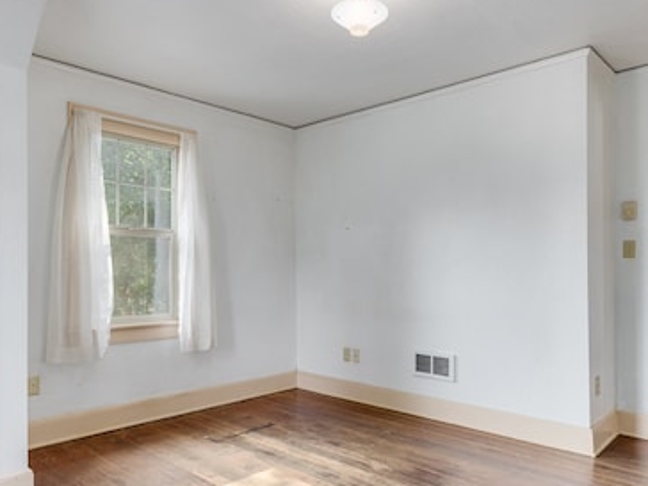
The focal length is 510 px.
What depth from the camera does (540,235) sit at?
3.47 meters

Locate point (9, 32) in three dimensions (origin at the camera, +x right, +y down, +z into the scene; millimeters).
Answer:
(-1474, -984, 2398)

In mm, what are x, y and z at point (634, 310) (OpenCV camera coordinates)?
(2137, 468, 3539)

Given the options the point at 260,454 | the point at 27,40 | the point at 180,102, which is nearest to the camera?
the point at 27,40

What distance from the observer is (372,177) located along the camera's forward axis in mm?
4469

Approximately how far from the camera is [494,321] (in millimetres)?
3659

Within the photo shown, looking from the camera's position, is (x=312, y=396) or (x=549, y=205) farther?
(x=312, y=396)

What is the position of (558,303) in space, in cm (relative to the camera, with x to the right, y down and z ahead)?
(153, 40, 336)

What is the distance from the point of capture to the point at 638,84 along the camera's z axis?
358cm

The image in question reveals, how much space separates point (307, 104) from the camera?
4.40 meters

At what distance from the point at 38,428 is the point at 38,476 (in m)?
0.52

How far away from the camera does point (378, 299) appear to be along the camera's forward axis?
4.38 meters

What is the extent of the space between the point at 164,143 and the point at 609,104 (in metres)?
3.30

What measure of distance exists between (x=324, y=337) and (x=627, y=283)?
249 centimetres

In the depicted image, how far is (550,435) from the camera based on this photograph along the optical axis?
3.32m

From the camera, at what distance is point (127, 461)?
9.99 ft

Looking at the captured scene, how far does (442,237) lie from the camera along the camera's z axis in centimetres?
399

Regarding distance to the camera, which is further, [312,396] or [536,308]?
[312,396]

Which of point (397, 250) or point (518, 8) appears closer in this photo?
point (518, 8)

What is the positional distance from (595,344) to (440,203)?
57.4 inches

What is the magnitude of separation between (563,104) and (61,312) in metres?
3.56

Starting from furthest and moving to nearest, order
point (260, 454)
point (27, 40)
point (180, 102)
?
1. point (180, 102)
2. point (260, 454)
3. point (27, 40)

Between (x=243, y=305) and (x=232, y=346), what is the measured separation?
1.22ft
